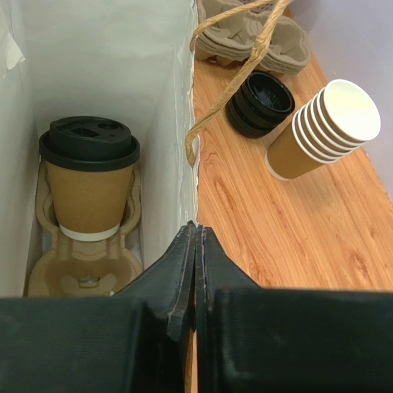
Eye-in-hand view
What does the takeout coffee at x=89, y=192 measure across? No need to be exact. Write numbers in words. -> Seventy-one millimetres
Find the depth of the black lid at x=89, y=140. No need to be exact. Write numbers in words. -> Two hundred eighty-five millimetres
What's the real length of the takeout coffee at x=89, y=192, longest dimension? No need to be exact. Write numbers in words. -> One hundred eighteen millimetres
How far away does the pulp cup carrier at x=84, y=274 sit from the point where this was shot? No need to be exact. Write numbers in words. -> Three hundred forty-six millimetres
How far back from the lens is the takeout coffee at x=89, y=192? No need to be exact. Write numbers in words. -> Three hundred five millimetres
